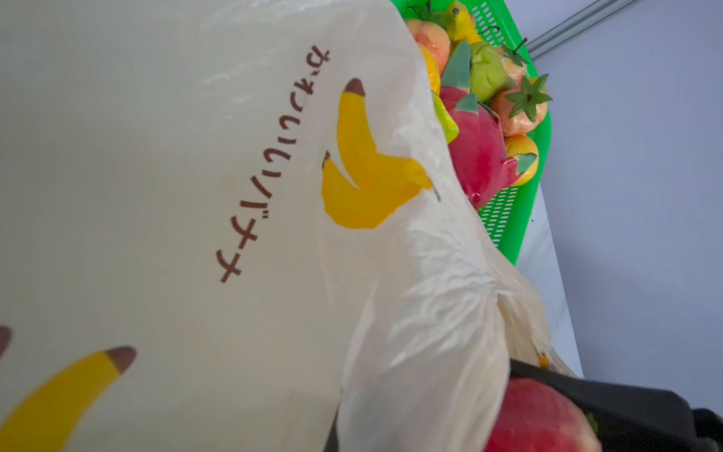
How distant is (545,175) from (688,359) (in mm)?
394

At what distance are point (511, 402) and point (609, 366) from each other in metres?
0.70

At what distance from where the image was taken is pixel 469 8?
44.1cm

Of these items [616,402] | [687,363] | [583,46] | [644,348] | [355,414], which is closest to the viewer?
[355,414]

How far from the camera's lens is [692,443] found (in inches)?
5.19

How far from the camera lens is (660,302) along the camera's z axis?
57.2 centimetres

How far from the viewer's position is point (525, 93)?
12.75 inches

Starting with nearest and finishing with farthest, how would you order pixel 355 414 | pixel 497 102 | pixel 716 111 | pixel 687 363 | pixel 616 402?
pixel 355 414 < pixel 616 402 < pixel 497 102 < pixel 716 111 < pixel 687 363

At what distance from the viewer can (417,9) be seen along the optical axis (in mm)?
298

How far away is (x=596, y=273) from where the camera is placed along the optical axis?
64.6 cm

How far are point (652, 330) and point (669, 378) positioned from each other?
0.263ft

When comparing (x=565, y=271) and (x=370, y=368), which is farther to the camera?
(x=565, y=271)

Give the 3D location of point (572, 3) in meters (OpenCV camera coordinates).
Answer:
(0.410, -0.404, 0.596)

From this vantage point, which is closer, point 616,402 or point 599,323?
point 616,402

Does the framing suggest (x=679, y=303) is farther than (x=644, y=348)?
No

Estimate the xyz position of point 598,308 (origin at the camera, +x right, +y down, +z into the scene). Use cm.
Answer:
(48.6, 15.7, 64.8)

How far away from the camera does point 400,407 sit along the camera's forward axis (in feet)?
0.27

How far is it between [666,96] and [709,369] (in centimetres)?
44.3

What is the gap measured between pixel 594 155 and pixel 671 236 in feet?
0.62

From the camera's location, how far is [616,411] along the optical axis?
136 millimetres

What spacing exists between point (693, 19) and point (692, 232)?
0.34 metres

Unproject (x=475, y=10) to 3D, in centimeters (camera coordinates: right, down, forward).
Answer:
(16.3, -28.8, 44.0)

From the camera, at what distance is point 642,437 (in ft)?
0.45
